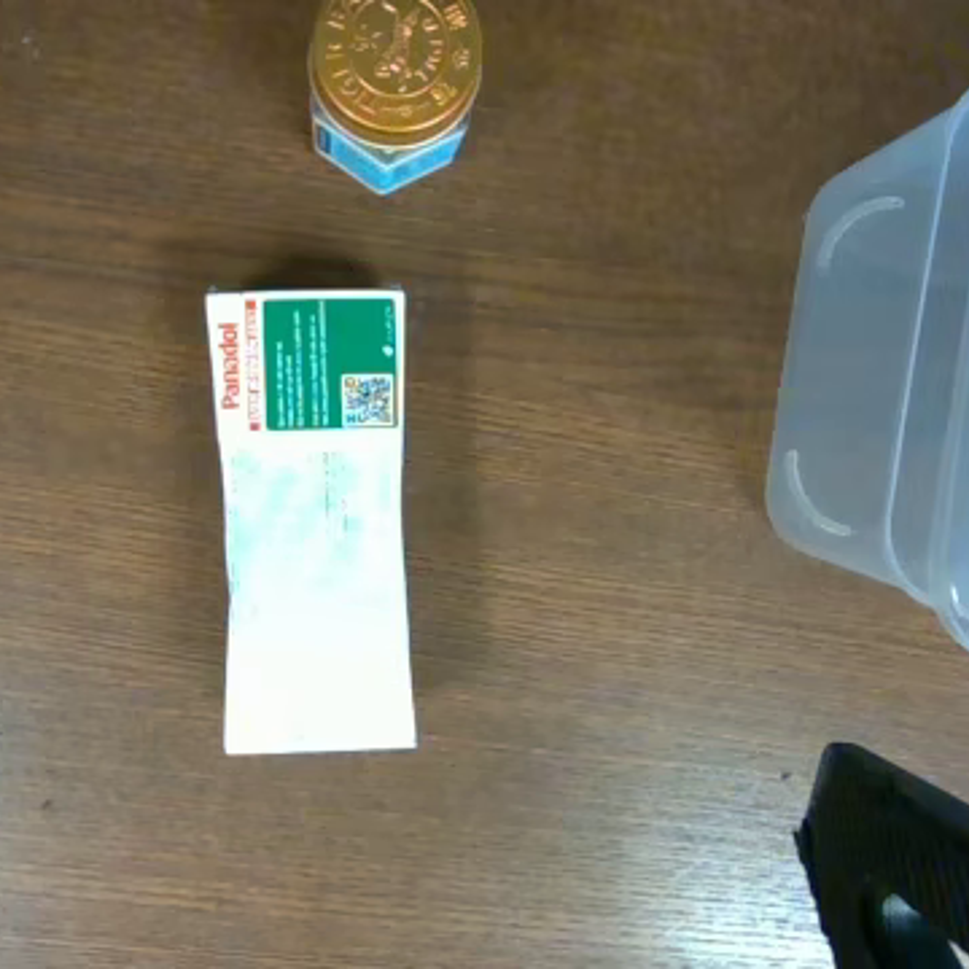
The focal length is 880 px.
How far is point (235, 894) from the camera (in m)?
0.262
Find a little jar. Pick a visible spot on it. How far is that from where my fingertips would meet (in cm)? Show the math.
Where the fingertips would meet: at (384, 796), depth ≈ 9.5 cm
Little jar: at (391, 79), depth ≈ 19.9 cm
Forward = object depth − fingertip depth = 19.9 − 9.5 = 10.4 cm
Right of the fingertips ≈ 0.0 cm
Down from the fingertips ≈ -12.7 cm
Straight-line distance = √(forward² + right² + down²) = √(10.4² + 0.0² + (-12.7)²) = 16.4 cm
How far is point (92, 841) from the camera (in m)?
0.258
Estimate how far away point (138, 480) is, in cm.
25.1
